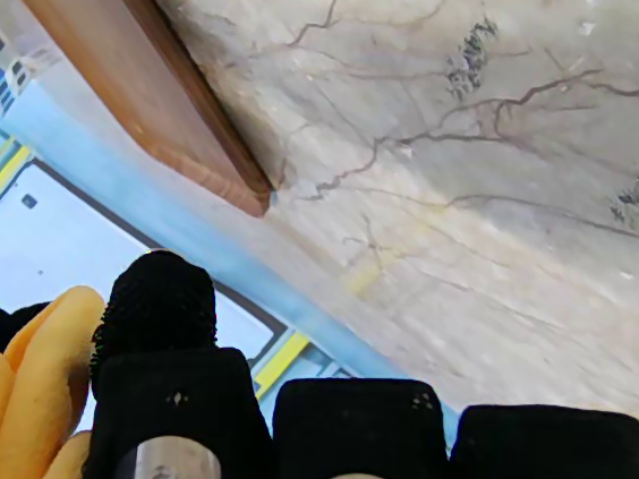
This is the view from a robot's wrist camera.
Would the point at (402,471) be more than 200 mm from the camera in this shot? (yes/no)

No

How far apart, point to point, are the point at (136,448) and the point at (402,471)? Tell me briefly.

About 39 mm, straight-line.

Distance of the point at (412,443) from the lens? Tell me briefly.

The point at (412,443) sits about 93 mm away.

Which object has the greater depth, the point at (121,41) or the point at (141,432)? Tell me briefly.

The point at (121,41) is the farther one.

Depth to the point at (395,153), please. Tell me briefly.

248 mm, roughly.

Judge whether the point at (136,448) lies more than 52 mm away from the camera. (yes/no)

Yes

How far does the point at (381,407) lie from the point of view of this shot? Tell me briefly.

Approximately 98 mm.

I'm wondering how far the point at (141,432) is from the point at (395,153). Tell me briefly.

My estimate is 179 mm.

